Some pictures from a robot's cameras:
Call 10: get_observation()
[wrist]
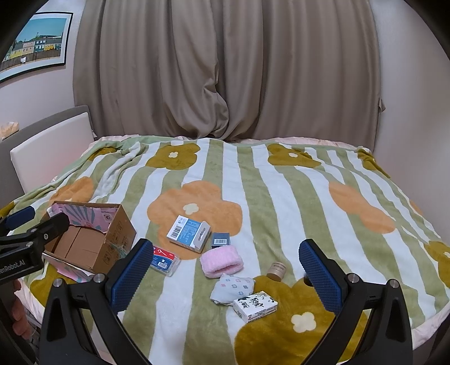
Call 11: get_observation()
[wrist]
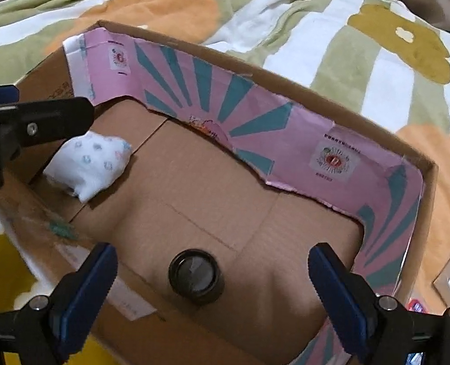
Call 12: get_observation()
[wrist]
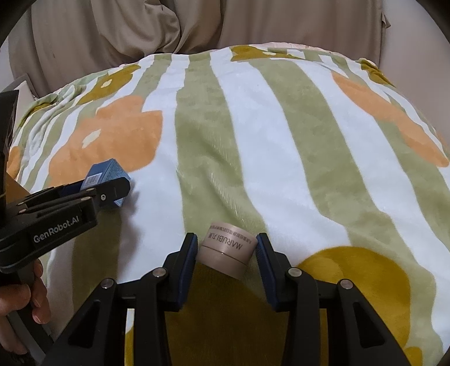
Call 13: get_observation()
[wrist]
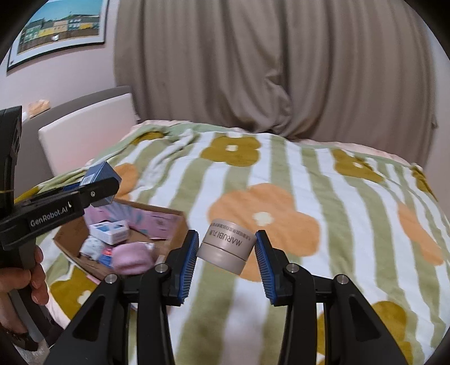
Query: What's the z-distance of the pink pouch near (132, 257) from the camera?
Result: 26cm
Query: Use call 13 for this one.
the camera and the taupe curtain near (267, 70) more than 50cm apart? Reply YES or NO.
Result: YES
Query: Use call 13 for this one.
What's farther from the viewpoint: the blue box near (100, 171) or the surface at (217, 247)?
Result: The blue box near (100, 171)
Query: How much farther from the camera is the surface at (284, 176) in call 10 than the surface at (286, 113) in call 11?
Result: 37cm
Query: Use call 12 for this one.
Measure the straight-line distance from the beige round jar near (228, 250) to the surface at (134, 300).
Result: 6cm
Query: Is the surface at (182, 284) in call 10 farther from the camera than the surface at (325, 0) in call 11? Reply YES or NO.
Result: NO
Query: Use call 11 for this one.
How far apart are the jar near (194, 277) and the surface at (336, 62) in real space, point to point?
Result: 33cm
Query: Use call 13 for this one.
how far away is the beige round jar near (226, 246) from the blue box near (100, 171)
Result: 16cm
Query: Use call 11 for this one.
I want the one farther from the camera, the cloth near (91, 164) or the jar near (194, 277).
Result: The cloth
